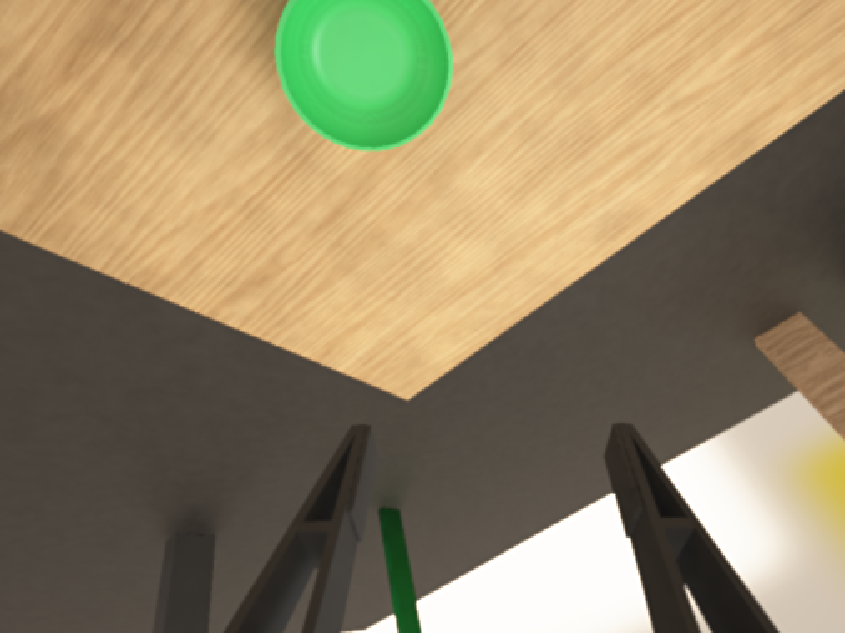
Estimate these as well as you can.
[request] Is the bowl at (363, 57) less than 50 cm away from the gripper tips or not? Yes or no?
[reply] yes
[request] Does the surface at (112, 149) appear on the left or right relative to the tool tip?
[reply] left
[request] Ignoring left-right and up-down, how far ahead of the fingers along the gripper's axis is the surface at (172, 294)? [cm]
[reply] 24.7
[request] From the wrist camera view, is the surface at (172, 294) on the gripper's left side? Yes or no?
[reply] yes
